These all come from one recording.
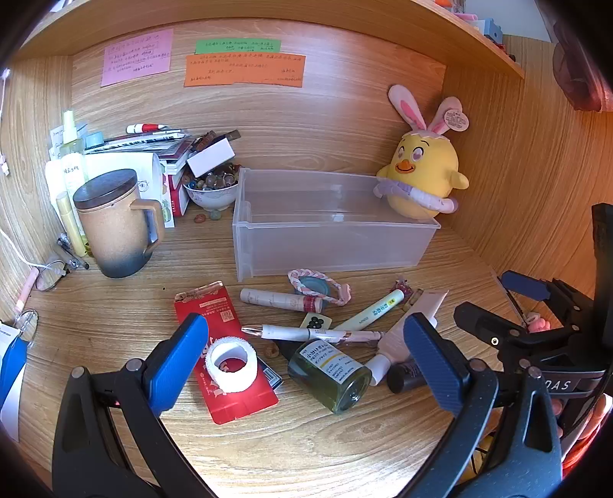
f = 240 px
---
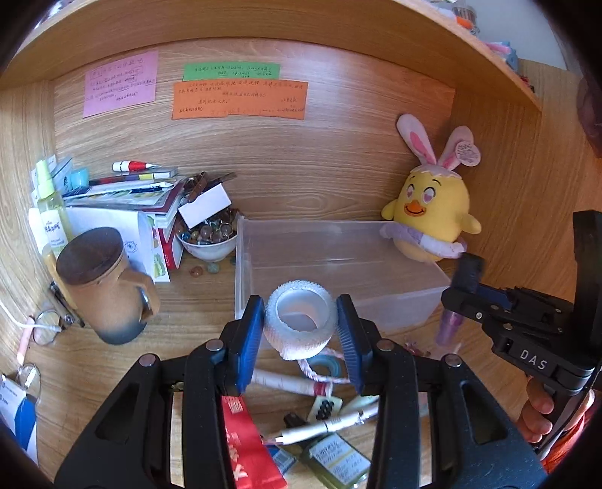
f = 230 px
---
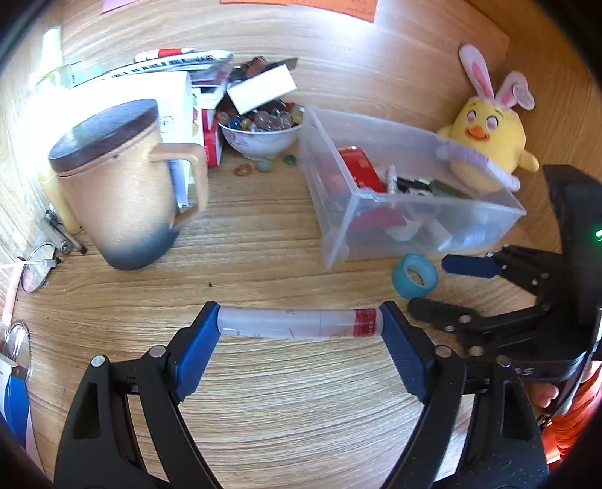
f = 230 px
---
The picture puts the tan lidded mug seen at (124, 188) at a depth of eleven centimetres.
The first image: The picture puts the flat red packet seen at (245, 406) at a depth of fourteen centimetres.
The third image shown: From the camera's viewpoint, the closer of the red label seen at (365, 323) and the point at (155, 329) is the red label seen at (365, 323).
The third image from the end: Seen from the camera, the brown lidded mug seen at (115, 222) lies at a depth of nineteen centimetres.
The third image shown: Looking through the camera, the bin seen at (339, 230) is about fifteen centimetres away.
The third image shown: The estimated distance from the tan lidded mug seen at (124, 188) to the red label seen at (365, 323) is sixteen centimetres.
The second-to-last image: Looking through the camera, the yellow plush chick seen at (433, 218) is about thirty-three centimetres away.
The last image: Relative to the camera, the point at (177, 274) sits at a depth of sixteen centimetres.
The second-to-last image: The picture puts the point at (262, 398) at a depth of nineteen centimetres.
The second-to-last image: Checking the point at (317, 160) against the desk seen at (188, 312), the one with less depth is the desk seen at (188, 312).
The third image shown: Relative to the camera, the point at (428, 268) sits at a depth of eighteen centimetres.
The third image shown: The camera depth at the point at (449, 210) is fifteen centimetres.
